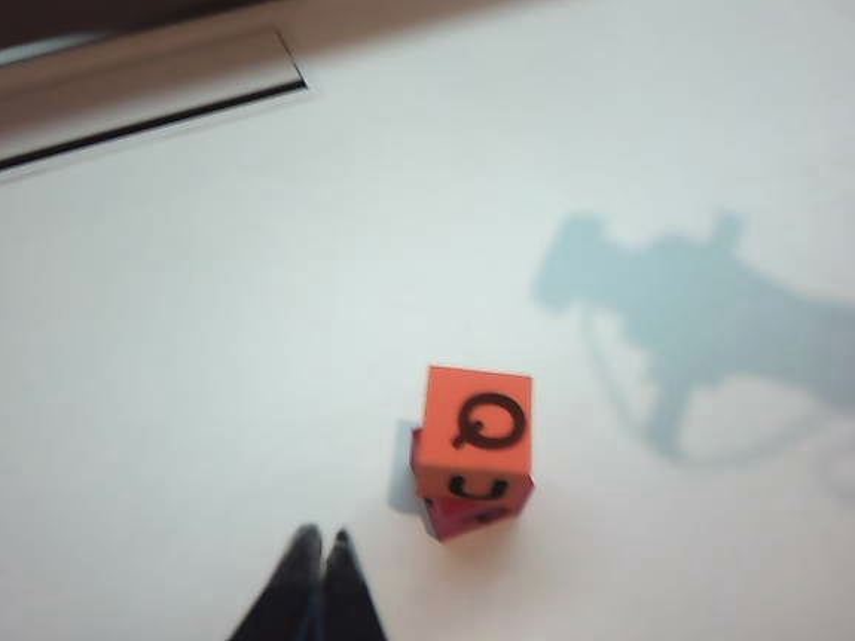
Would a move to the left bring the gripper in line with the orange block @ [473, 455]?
nope
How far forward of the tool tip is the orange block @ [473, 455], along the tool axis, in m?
0.172 m ahead.
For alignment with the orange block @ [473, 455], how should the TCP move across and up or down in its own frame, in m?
It's 0.046 m to the right and 0.142 m down.
